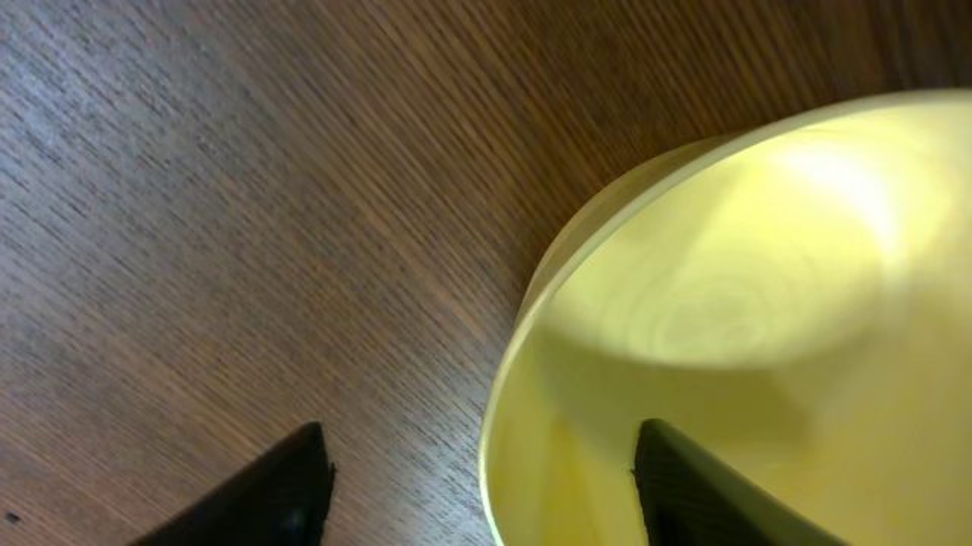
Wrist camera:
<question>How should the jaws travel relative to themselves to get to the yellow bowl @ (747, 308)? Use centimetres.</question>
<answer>6.7 centimeters to the right, 0.9 centimeters up and 3.8 centimeters forward</answer>
